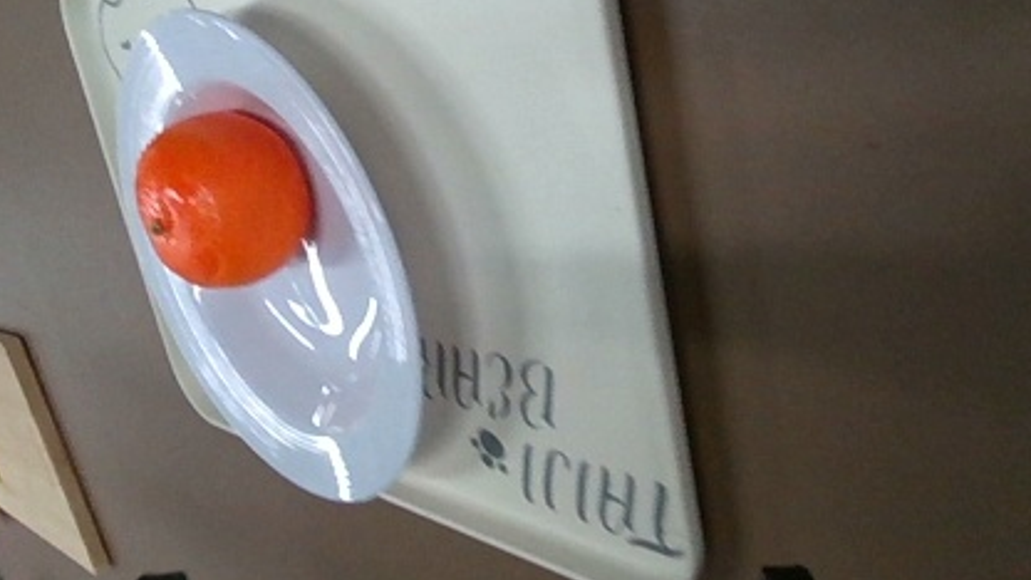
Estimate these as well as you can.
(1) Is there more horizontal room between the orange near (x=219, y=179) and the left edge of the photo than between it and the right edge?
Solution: no
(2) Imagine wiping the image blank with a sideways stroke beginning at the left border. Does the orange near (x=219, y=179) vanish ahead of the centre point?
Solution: yes
